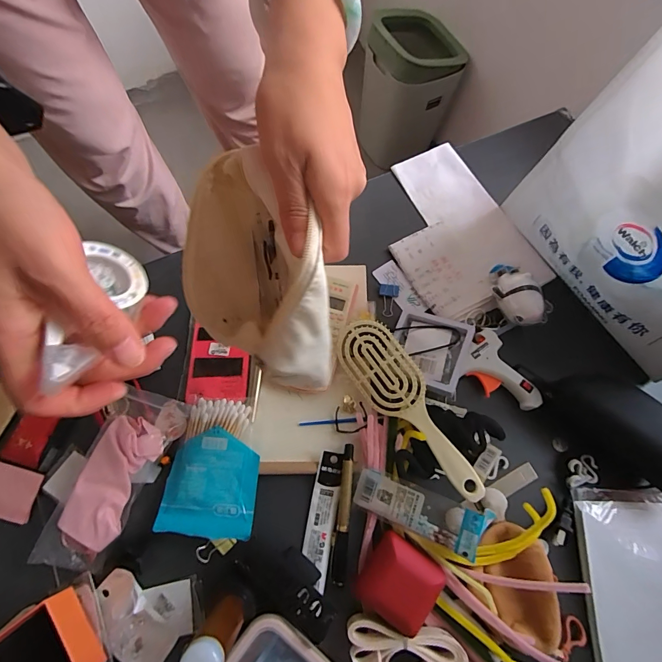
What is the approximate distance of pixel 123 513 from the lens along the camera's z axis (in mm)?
390

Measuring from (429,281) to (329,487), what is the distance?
29.6 centimetres

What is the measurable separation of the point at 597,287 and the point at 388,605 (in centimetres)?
42.9

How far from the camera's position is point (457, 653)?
350 mm

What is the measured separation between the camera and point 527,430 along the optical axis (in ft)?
1.502

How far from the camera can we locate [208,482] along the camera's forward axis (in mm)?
393

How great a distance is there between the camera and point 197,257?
1.054 ft

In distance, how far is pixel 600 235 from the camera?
41.1cm

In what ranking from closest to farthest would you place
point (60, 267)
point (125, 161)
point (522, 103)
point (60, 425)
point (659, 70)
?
point (60, 267) < point (659, 70) < point (60, 425) < point (125, 161) < point (522, 103)

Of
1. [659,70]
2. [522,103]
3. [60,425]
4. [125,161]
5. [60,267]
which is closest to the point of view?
[60,267]

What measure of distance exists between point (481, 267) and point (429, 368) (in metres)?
0.176

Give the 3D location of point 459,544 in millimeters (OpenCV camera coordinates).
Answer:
(123, 204, 355)

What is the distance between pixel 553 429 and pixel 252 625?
39.0 cm

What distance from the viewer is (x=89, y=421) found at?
1.452 feet

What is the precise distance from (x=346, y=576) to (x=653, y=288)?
0.441 meters

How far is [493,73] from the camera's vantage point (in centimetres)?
85.0

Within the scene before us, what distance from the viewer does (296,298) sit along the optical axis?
0.232 meters

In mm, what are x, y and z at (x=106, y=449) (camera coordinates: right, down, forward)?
(-235, 125, 388)

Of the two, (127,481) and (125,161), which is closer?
(127,481)

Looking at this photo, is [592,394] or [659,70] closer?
[659,70]

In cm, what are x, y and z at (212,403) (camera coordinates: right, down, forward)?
(-13.7, 8.4, 42.8)

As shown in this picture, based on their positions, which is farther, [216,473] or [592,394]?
[592,394]

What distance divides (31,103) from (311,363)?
262mm
